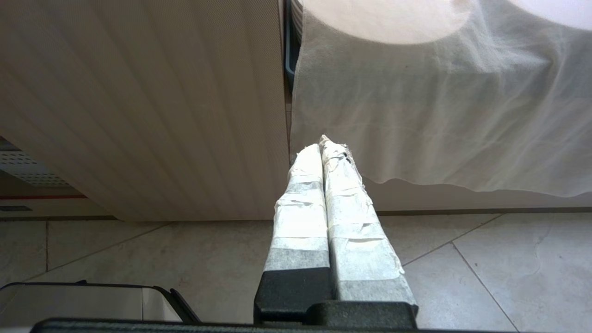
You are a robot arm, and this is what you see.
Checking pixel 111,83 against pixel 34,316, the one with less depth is pixel 111,83.
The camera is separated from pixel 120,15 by 0.25 meters.
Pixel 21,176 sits 0.63 meters from the camera.
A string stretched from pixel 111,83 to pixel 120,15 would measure 0.10 meters.
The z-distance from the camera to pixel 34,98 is 0.34 meters.
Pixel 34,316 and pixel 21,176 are 0.39 meters apart.
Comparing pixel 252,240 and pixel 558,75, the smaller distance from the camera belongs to pixel 558,75.
